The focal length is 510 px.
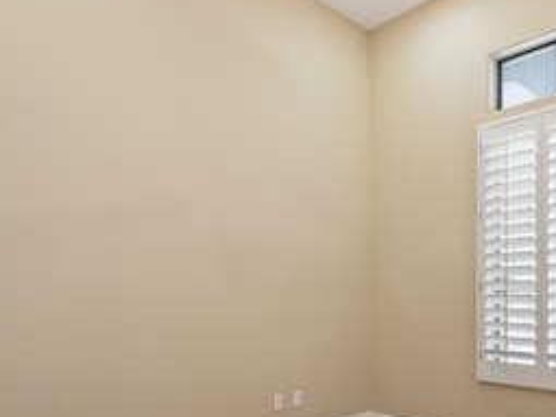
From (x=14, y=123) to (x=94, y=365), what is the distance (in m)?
1.26

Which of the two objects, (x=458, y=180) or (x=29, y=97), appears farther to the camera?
(x=458, y=180)

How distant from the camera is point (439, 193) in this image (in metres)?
3.77

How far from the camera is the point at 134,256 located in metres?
3.09

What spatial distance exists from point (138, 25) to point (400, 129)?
1980 millimetres

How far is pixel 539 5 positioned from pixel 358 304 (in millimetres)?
2448

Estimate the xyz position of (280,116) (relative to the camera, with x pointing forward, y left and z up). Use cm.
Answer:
(387, -7, 61)

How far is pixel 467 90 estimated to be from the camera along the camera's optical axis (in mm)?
3693

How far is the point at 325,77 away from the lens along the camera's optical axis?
420cm

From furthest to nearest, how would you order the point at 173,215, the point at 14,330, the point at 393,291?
the point at 393,291, the point at 173,215, the point at 14,330

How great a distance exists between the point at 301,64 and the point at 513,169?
1735 mm

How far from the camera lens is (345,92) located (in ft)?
14.2

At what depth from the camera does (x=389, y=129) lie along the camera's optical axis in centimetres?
427

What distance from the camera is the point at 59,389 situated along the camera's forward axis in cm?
274

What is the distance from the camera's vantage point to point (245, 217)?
3.58 metres

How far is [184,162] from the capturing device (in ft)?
11.0

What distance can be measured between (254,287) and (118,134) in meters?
1.23

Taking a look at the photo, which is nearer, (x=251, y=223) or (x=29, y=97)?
(x=29, y=97)

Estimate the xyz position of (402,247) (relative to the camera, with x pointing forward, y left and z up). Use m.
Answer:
(4.00, -1.02, -0.33)

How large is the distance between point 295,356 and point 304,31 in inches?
94.8

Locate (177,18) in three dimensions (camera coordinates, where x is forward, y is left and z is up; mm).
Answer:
(3492, 538, 1085)

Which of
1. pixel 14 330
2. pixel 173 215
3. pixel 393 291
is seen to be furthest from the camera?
pixel 393 291

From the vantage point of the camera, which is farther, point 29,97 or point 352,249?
point 352,249
